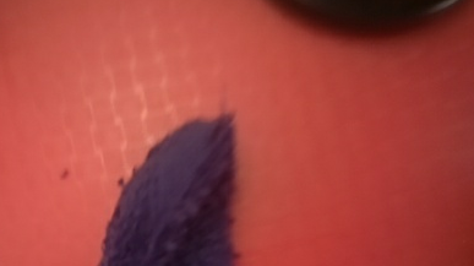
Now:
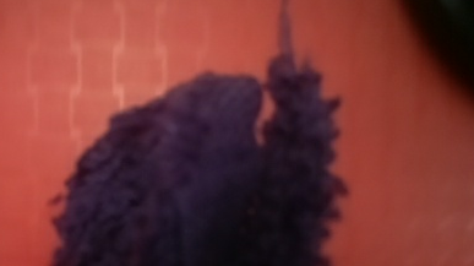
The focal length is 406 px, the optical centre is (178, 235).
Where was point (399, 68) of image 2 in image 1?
[279, 28]
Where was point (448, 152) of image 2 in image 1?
[333, 75]
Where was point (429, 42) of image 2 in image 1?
[298, 3]
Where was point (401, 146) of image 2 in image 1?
[293, 81]
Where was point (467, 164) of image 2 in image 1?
[351, 80]
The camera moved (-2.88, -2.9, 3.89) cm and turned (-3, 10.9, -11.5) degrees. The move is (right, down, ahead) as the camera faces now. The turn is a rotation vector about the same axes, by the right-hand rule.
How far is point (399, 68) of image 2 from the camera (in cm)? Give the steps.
Same point in image 1: (279, 28)
Lens distortion: too large to triangulate
Depth ≈ 8.8 cm
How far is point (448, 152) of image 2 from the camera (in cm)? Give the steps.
Same point in image 1: (333, 75)
Lens distortion: too large to triangulate
Depth ≈ 9.1 cm
